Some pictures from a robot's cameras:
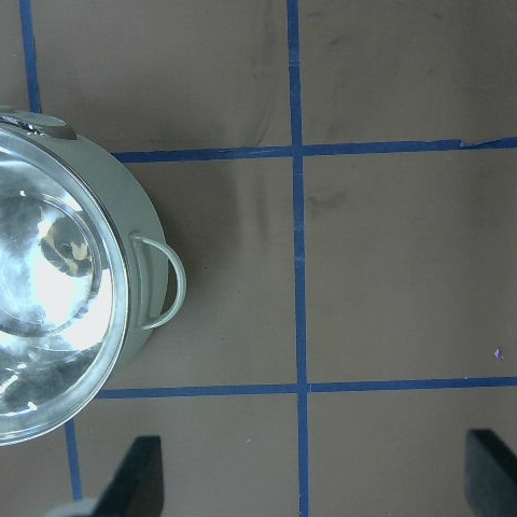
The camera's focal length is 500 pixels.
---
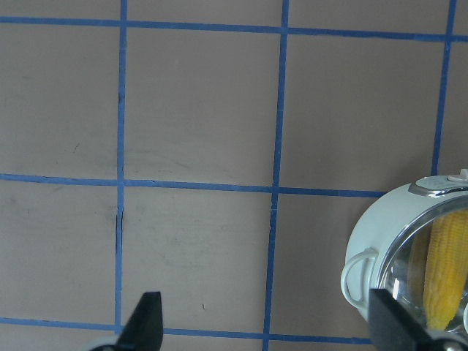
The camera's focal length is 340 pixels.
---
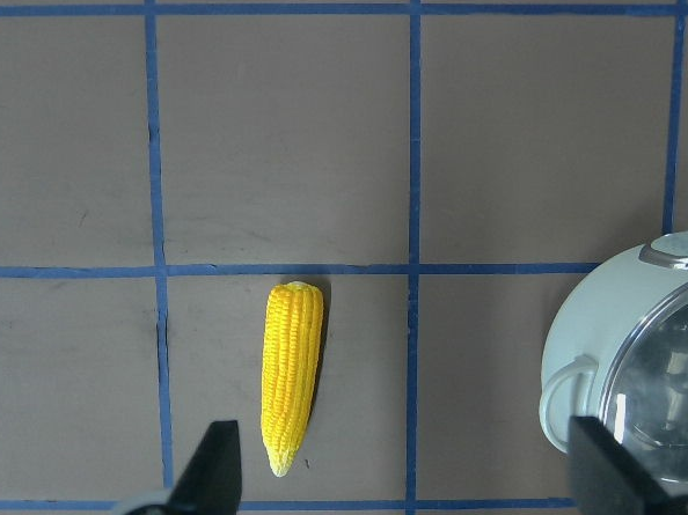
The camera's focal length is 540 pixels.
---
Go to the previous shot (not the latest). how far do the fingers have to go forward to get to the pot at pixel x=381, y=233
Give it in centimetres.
25.6cm
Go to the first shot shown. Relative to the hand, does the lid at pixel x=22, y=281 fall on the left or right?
left
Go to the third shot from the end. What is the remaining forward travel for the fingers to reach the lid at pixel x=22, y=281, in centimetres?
24.6cm
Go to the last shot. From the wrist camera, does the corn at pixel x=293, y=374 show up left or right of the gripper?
left
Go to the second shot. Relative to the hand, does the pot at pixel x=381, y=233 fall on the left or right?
right
